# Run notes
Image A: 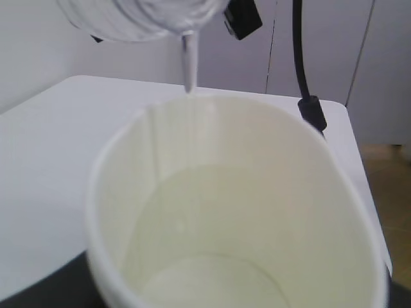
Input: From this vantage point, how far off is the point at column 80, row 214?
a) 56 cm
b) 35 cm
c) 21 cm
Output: b
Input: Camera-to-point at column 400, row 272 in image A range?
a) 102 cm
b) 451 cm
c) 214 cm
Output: a
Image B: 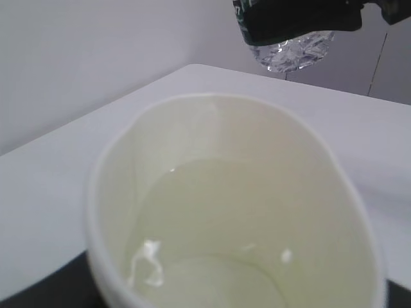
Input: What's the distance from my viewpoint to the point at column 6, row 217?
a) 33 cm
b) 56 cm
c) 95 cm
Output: a
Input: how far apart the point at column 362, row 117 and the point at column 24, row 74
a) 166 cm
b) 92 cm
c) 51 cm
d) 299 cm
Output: c
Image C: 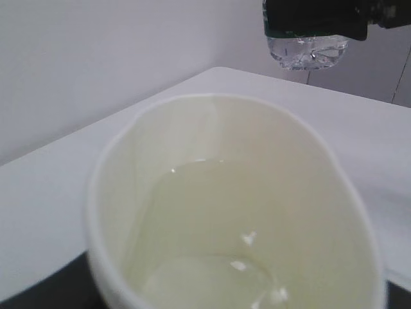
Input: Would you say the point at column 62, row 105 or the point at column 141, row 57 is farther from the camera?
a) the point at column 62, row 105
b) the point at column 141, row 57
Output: b
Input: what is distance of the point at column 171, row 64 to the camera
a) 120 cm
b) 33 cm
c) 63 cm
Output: c
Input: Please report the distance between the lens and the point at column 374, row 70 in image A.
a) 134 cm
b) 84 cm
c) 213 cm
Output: a
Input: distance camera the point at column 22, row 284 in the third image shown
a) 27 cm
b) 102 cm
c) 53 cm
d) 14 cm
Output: a
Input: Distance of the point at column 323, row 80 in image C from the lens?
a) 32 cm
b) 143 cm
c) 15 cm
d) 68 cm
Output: b
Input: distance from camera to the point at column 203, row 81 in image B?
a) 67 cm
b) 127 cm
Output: a
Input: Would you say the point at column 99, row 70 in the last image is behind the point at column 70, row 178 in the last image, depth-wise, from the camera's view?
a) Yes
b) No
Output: a
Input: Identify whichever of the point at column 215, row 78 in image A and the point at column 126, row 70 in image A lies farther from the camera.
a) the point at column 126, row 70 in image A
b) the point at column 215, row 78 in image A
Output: b
